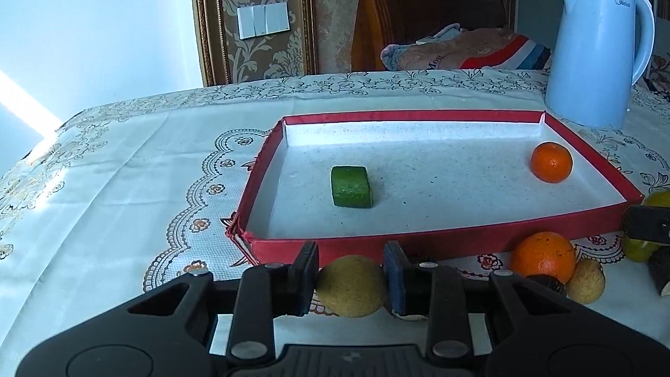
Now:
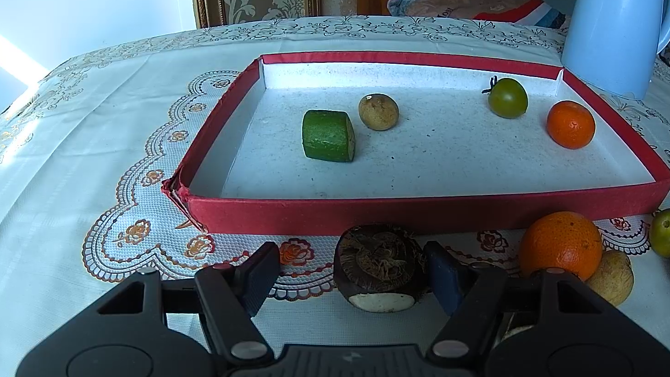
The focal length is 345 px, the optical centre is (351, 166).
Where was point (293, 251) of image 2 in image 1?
hidden
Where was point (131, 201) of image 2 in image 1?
[184, 245]
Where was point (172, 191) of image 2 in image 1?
[234, 235]
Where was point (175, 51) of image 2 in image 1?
[193, 108]
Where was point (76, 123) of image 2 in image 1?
[109, 175]
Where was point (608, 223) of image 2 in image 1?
[586, 240]
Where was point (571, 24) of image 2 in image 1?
[553, 66]
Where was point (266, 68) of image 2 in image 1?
[288, 128]
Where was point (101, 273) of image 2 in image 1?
hidden
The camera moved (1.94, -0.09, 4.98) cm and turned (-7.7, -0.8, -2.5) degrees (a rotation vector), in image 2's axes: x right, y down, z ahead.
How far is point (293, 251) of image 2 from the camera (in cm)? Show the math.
Same point in image 1: hidden, so can't triangulate
Depth ≈ 17.0 cm
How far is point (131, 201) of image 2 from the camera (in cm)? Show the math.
Same point in image 1: (184, 245)
Lens distortion: too large to triangulate
Depth ≈ 19.4 cm
